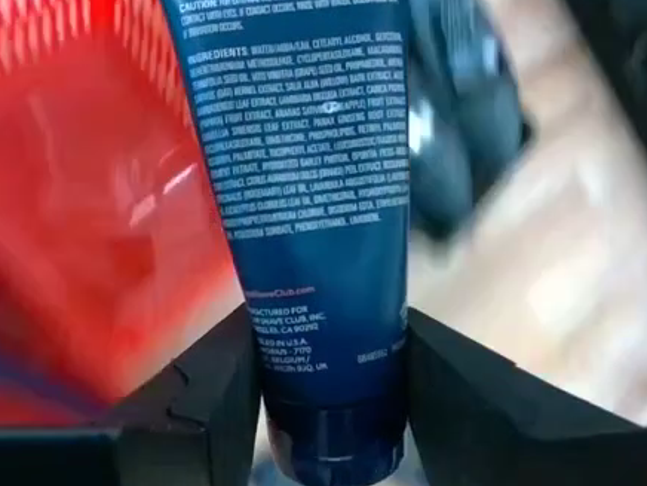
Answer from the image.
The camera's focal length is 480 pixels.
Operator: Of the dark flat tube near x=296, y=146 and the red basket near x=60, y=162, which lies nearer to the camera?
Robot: the dark flat tube
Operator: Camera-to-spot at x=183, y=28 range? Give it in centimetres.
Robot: 6.9 cm
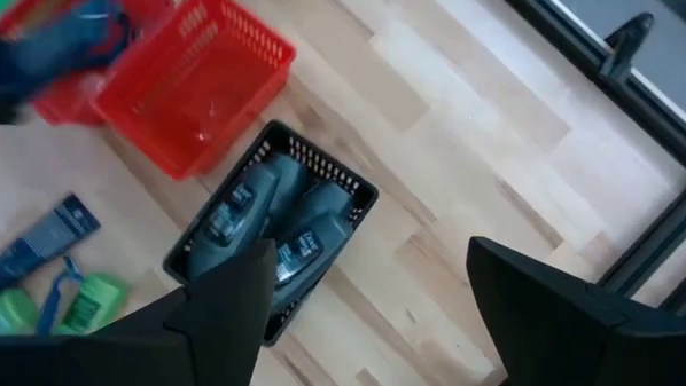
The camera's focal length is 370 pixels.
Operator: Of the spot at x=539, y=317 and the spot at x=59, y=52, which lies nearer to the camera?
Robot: the spot at x=539, y=317
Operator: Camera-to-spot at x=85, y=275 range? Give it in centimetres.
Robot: 35.0 cm
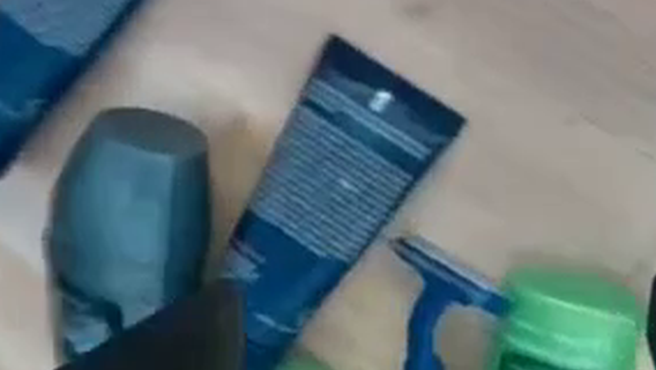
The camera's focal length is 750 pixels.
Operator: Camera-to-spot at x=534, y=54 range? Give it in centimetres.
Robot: 19.9 cm
